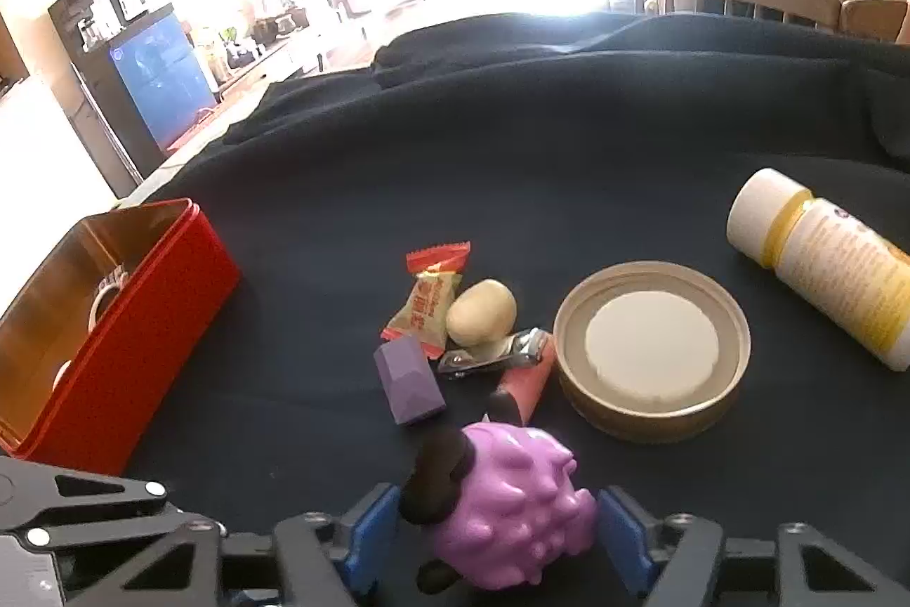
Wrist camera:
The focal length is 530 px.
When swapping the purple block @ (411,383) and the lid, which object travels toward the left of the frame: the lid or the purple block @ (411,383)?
The lid.
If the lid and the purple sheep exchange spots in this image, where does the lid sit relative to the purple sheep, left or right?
Left.
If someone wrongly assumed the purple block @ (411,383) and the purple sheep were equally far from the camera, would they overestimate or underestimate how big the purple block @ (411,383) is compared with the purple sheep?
Underestimate.
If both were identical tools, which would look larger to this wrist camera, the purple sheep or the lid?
The purple sheep.
